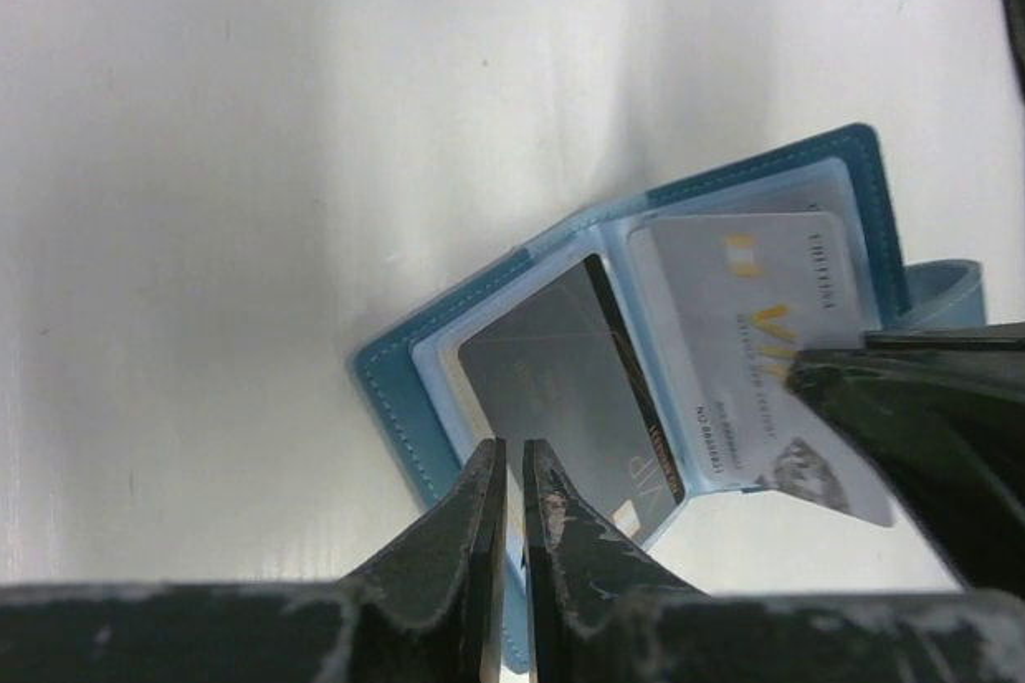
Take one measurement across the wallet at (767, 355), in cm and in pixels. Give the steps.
Physical span ≈ 14.4 cm
Edges: (408, 471), (981, 287)
Span in the image = sqrt((981 - 408)^2 + (471 - 287)^2) = 602 px
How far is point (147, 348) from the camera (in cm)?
13.7
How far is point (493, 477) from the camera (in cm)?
11.6
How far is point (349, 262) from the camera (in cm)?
16.1
